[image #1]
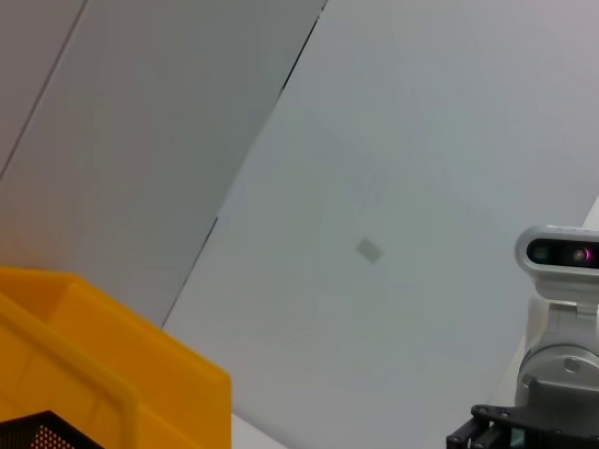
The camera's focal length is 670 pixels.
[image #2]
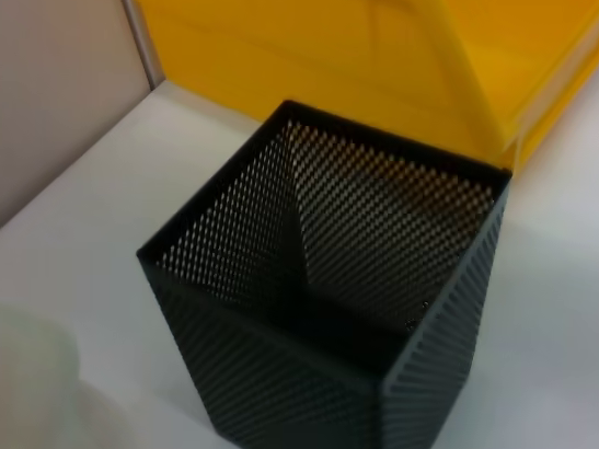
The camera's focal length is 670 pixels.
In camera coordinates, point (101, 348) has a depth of 28 centimetres.
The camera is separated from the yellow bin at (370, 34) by 26 centimetres.
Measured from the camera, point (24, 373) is 23 centimetres away.
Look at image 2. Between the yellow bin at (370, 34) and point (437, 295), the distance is 14 centimetres.
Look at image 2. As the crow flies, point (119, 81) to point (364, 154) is 21 centimetres.
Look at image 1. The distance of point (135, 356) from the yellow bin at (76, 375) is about 13 centimetres.
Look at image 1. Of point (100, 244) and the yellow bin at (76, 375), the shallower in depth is the yellow bin at (76, 375).
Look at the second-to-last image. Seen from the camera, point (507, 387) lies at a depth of 77 centimetres.
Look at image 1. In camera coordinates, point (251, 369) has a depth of 84 centimetres.
